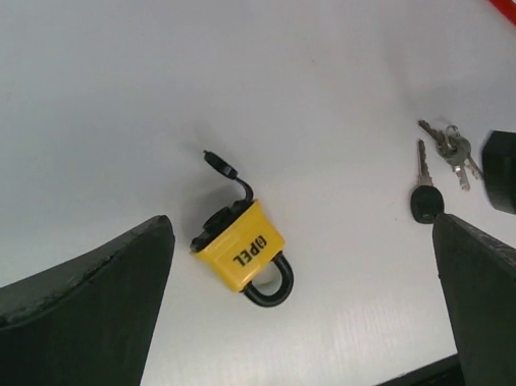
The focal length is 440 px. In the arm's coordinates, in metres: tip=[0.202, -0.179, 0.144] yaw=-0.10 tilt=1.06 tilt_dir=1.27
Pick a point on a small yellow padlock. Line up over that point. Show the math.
Small yellow padlock: at (239, 243)
Going straight down, the gripper lands at: (240, 229)
Gap right in the picture ~ 0.000 m
Gap up in the picture ~ -0.008 m
Picture right, in the arm's axes = (cos(yaw), sin(yaw)) = (cos(-0.10), sin(-0.10)) = (0.995, -0.100)
Picture up, in the arm's axes = (-sin(yaw), cos(yaw)) = (0.100, 0.995)
Move = gap right * picture right + gap up * picture up = 0.000 * (0.995, -0.100) + (-0.008) * (0.100, 0.995) = (-0.001, -0.008) m
Goal = tip + move = (0.202, -0.179) + (-0.001, -0.008) = (0.201, -0.187) m
Distance to move = sqrt((-0.001)**2 + (-0.008)**2) = 0.008 m
Already lined up (within 0.02 m)? 0.008 < 0.02, so yes
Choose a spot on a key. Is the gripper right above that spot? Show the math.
Key: at (425, 200)
Going straight down, the gripper lands at: (240, 229)
Gap right in the picture ~ 0.142 m
Gap up in the picture ~ 0.021 m
Picture right, in the arm's axes = (cos(yaw), sin(yaw)) = (cos(-0.10), sin(-0.10)) = (0.995, -0.100)
Picture up, in the arm's axes = (-sin(yaw), cos(yaw)) = (0.100, 0.995)
Move = gap right * picture right + gap up * picture up = 0.142 * (0.995, -0.100) + 0.021 * (0.100, 0.995) = (0.143, 0.007) m
Goal = tip + move = (0.202, -0.179) + (0.143, 0.007) = (0.345, -0.172) m
Distance to move = sqrt(0.143**2 + 0.007**2) = 0.143 m
Lined up (within 0.02 m)? 0.143 >= 0.02, so no
